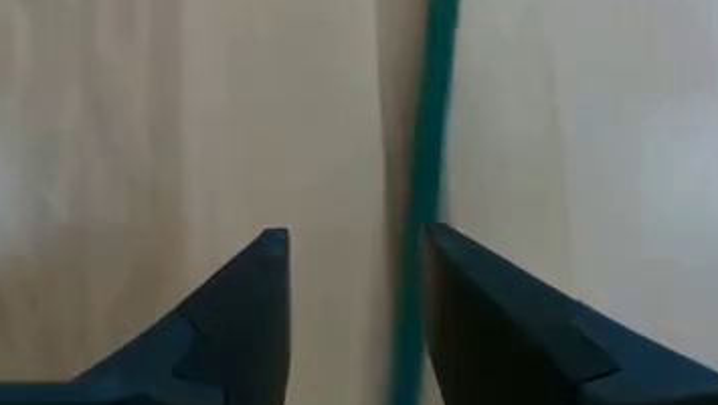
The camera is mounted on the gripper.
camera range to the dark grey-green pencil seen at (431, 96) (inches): 6.0
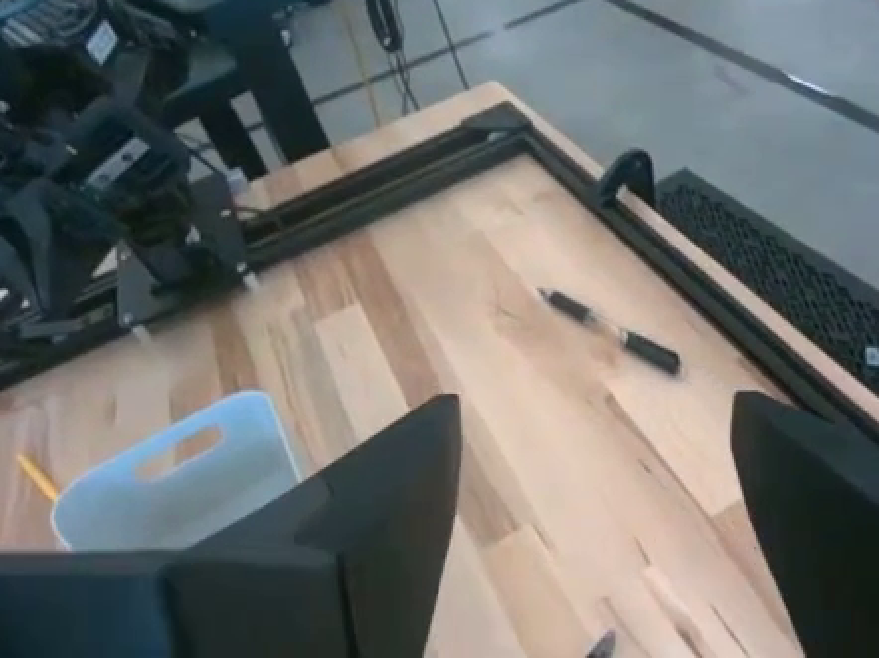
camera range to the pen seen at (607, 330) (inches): 19.8
